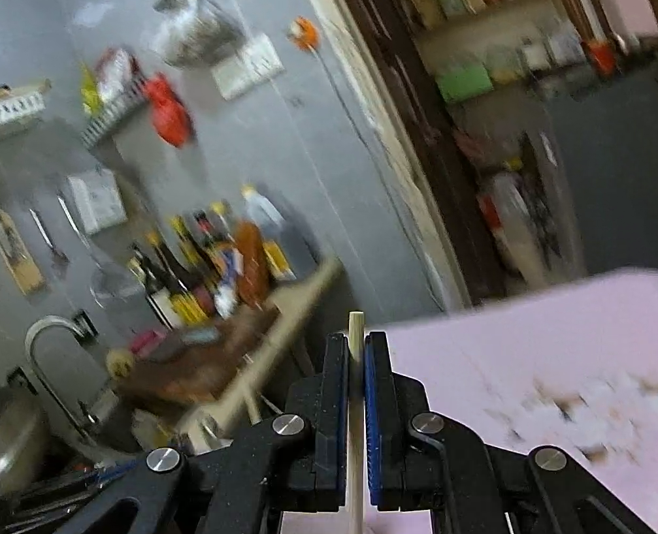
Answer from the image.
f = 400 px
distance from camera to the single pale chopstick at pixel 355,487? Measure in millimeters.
114

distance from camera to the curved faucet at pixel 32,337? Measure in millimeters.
643

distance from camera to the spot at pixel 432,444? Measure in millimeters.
75

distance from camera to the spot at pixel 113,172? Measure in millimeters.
994

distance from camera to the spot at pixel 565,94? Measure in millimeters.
944

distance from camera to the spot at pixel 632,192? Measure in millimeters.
935

